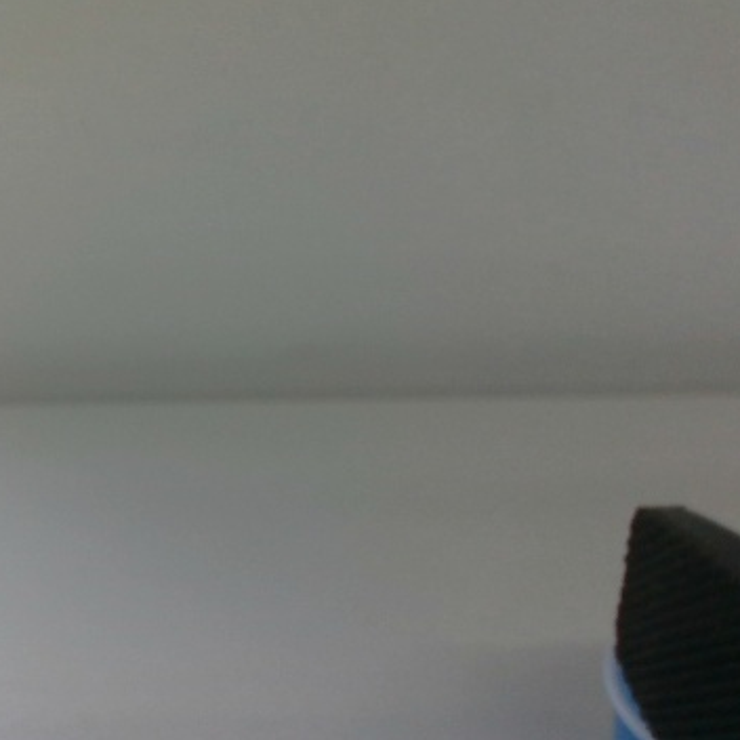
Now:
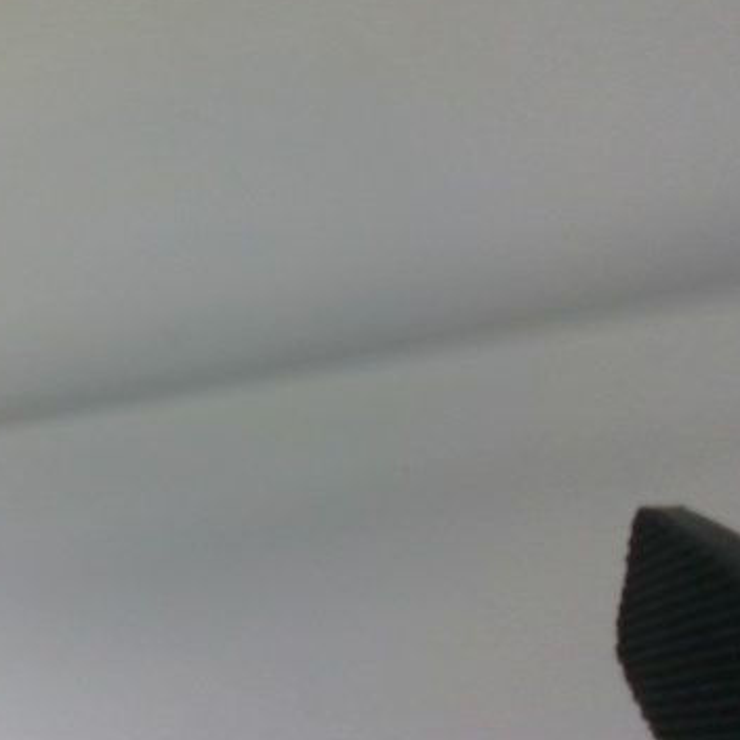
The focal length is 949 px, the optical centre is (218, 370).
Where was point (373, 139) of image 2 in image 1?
[535, 169]
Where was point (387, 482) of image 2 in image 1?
[526, 487]
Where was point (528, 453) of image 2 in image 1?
[684, 485]
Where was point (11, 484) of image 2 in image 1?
[127, 445]
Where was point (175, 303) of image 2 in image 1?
[314, 316]
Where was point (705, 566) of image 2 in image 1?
on the gripper
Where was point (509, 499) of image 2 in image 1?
hidden
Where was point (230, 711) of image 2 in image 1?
[339, 646]
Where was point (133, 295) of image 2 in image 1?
[274, 299]
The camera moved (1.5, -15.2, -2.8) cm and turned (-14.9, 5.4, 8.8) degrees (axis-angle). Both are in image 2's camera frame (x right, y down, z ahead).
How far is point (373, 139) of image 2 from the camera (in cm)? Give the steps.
Same point in image 1: (535, 169)
Lens distortion: small
Corrected for the turn = (535, 169) rotated by (14.9, -5.4, -8.8) degrees = (408, -145)
Parallax in y = -145 - 139 = -284 px
Pixels from centre = -145 - 370 = -515 px
Depth = (focal length * move down - pixels from centre * move ahead) / parallax = (949 * (-15.2) - (-515) * (-2.8)) / (-284) = (-14424.8 - 1442) / (-284) = -15866.8 / (-284) = 55.9 cm
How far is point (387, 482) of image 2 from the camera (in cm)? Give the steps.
Same point in image 1: (526, 487)
Lens distortion: small
Corrected for the turn = (526, 487) rotated by (14.9, -5.4, -8.8) degrees = (427, 199)
Parallax in y = 199 - 482 = -283 px
Pixels from centre = 199 - 370 = -171 px
Depth = (focal length * move down - pixels from centre * move ahead) / parallax = (949 * (-15.2) - (-171) * (-2.8)) / (-283) = (-14424.8 - 478.8) / (-283) = -14903.6 / (-283) = 52.7 cm
